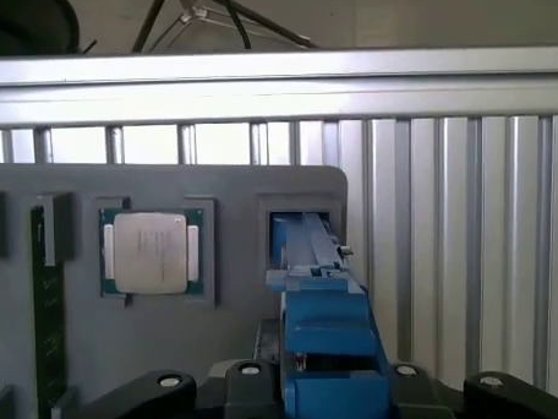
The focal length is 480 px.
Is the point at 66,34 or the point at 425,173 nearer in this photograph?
the point at 425,173

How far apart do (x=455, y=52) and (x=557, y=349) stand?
0.595 feet

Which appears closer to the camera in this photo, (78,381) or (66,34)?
(78,381)

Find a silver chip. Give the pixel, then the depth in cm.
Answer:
[152,252], 24.7 cm

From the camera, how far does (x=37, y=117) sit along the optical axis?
0.839ft

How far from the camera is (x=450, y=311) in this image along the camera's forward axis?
278mm

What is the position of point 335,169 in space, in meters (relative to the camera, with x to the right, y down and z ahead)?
(0.031, -0.022, 0.261)

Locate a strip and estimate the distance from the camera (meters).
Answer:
(47, 304), 0.247 meters

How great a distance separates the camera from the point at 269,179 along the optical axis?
25.6cm

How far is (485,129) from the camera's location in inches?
10.43

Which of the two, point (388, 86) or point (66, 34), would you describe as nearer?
point (388, 86)

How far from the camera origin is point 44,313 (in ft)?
0.805

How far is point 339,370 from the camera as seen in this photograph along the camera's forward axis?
100 mm

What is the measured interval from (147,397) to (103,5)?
43.22 inches

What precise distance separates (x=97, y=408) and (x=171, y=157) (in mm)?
184

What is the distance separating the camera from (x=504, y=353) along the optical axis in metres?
0.282

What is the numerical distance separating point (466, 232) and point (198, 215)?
0.150 meters

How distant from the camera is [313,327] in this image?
0.103m

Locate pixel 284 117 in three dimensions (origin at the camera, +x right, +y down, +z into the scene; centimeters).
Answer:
(0.3, -5.1, 26.0)
